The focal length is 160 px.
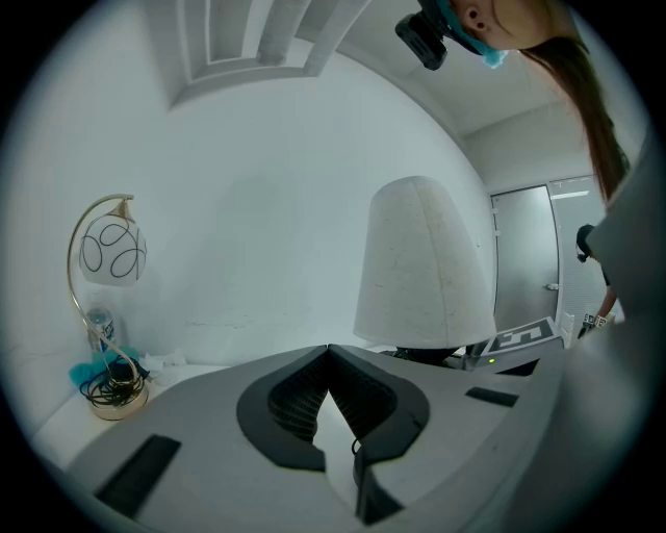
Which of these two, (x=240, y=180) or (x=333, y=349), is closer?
(x=333, y=349)

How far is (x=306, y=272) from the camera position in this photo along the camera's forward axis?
0.482 metres

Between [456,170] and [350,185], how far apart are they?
1.296m

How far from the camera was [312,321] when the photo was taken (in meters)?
0.490

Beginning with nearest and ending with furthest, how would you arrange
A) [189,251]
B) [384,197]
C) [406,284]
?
[406,284]
[384,197]
[189,251]

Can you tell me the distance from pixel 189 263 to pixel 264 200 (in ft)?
0.912

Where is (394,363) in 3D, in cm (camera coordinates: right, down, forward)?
(3.4, 5.4, 7.6)

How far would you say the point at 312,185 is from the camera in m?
0.491

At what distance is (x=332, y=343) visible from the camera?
52.2 cm

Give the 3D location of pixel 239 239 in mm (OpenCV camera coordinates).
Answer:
(-259, -75, 397)

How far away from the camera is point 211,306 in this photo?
36.1 centimetres

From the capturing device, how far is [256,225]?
0.417 metres

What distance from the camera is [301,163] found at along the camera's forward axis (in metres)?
0.473

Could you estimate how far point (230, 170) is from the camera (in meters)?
0.377

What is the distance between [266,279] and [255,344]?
7.73 inches

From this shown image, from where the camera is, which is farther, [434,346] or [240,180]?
[240,180]

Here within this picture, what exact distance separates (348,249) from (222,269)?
0.400m

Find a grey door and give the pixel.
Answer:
[520, 260]
